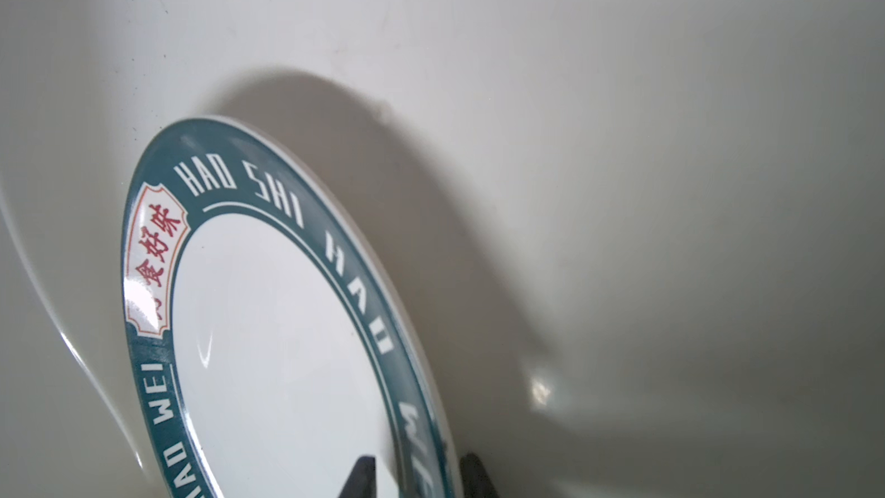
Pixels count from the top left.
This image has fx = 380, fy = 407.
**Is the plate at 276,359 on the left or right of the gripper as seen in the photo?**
left

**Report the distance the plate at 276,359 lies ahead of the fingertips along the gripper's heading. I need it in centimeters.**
3.5 cm

